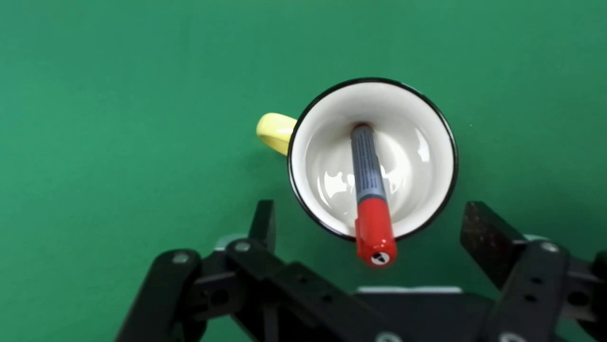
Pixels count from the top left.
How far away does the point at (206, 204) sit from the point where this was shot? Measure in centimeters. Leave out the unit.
28.7
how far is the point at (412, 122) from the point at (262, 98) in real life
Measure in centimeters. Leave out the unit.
13.5
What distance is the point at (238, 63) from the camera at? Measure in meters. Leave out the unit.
0.303
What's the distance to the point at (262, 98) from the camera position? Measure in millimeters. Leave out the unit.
296
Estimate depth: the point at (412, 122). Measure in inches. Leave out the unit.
8.5
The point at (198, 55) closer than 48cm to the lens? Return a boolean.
True
